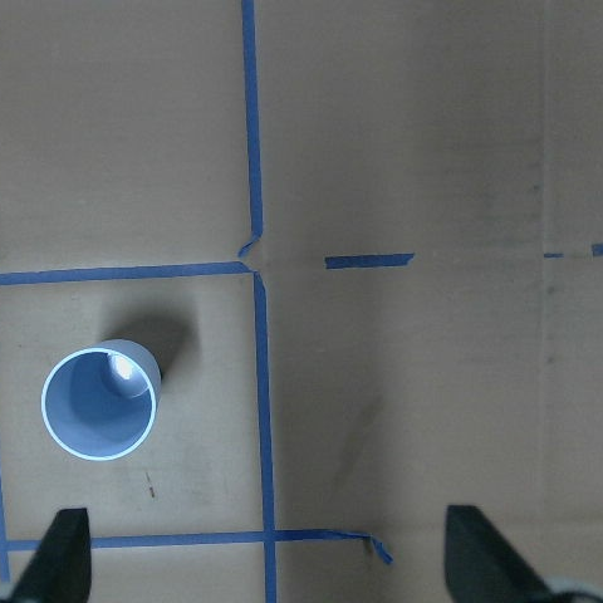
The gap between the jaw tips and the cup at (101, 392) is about 35 cm.
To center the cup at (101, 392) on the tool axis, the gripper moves 12 cm to the left and 5 cm down.
